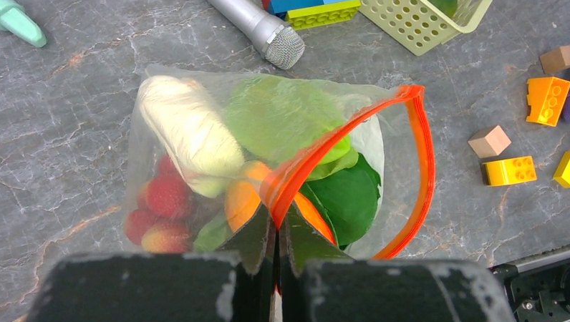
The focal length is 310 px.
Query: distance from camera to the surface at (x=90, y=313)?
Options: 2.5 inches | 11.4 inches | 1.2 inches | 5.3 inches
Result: 1.2 inches
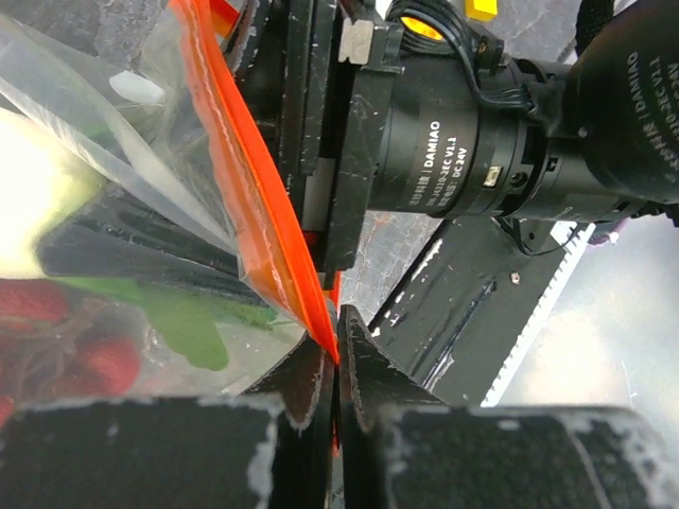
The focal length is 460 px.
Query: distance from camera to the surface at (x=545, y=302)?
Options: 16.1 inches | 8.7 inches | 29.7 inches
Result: 16.1 inches
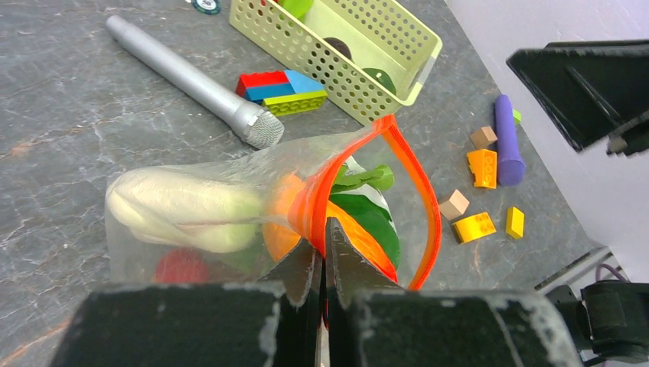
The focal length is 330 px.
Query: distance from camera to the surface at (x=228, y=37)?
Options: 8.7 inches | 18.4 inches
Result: 18.4 inches
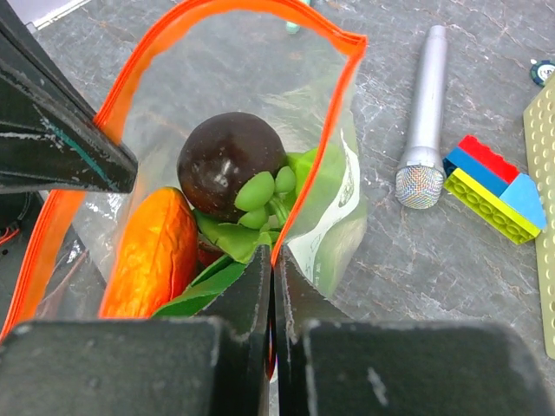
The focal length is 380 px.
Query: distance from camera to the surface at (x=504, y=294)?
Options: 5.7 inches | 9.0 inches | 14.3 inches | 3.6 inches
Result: 14.3 inches
